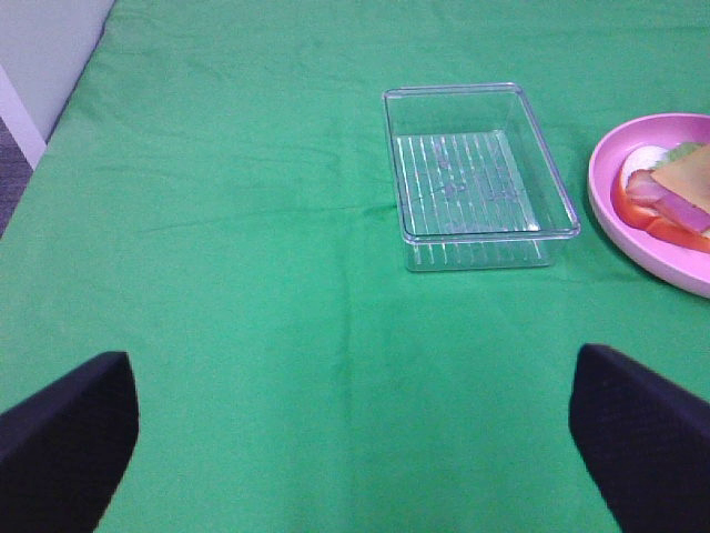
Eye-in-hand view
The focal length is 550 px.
1. Right or left: which way to slide the gripper toward the plate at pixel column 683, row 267?
It's right for the plate.
2. Distance from the jaw tips to the plate along the approach axis? Use centimetres.
29.8 cm forward.
